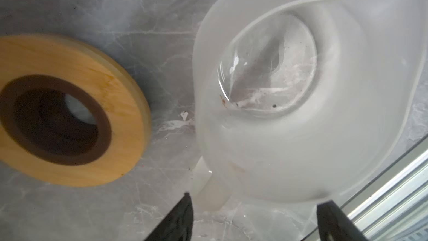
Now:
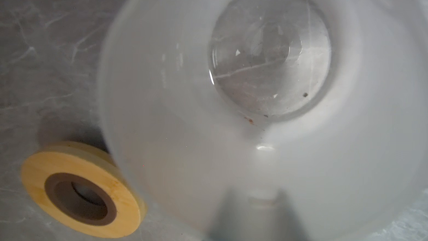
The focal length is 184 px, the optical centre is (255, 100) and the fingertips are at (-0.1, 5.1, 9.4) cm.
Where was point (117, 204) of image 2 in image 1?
[112, 118]
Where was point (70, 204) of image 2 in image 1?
[41, 137]
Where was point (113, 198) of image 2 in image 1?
[106, 108]
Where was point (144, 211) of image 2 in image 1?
[148, 129]
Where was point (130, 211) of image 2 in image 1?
[130, 125]
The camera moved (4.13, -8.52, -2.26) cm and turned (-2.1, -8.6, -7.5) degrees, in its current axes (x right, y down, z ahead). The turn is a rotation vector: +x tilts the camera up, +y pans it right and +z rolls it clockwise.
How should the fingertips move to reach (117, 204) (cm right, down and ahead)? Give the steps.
In image 1: (112, 118)
Lens distortion: small
Corrected for the turn = (112, 118) rotated by (2.1, 8.6, 7.5) degrees = (151, 95)
Disparity in y = 95 − 204 = -109 px
Pixels from centre = 95 − 100 = -5 px
Depth = (focal length × move down − pixels from centre × move ahead) ÷ disparity = (184 × (-8.52) − (-5) × (-2.26)) ÷ (-109) = (-1567.68 − 11.3) ÷ (-109) = -1578.98 ÷ (-109) = 14.5 cm
Right of the camera ≈ -10.9 cm
Down from the camera ≈ 7.7 cm
Offset = (right, down, depth) − fingertips = (-10.9, 7.7, 14.5) − (-0.1, 5.1, 9.4) = (-10.8, 2.6, 5.1) cm
Would closing now pinch that exact spot? no
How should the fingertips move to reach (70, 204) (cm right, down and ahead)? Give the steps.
In image 1: (41, 137)
Lens distortion: small
Corrected for the turn = (41, 137) rotated by (2.1, 8.6, 7.5) degrees = (95, 103)
Disparity in y = 103 − 204 = -101 px
Pixels from centre = 103 − 100 = 3 px
Depth = (focal length × move down − pixels from centre × move ahead) ÷ disparity = (184 × (-8.52) − 3 × (-2.26)) ÷ (-101) = (-1567.68 − (-6.78)) ÷ (-101) = -1560.9 ÷ (-101) = 15.5 cm
Right of the camera ≈ -15.6 cm
Down from the camera ≈ 8.2 cm
Offset = (right, down, depth) − fingertips = (-15.6, 8.2, 15.5) − (-0.1, 5.1, 9.4) = (-15.5, 3.1, 6.1) cm
Would closing now pinch that exact spot? no
